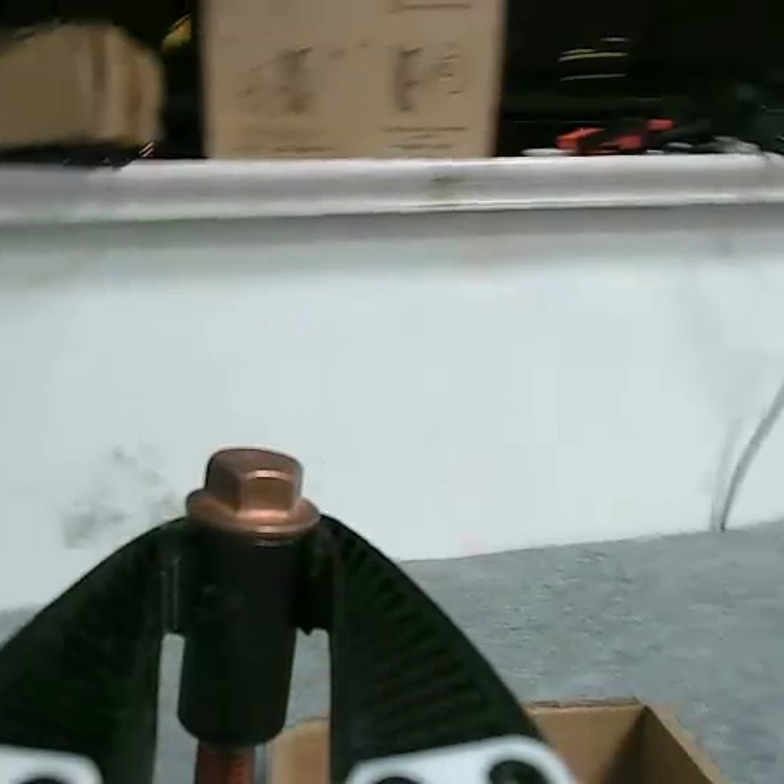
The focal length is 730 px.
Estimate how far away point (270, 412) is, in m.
0.467
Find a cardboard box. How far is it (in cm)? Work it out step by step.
Position in the image: (311, 77)
Endpoints: (204, 79), (500, 79)
Size in pixels = 500 - 204 = 296 px
Physical size ≈ 18.6 cm
Distance = focal length · physical size / size in pixels = 730 · 18.6 / 296 = 45.9 cm
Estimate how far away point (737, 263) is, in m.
0.500
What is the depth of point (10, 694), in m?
0.080
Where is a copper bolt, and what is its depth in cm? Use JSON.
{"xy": [249, 494], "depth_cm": 11.2}
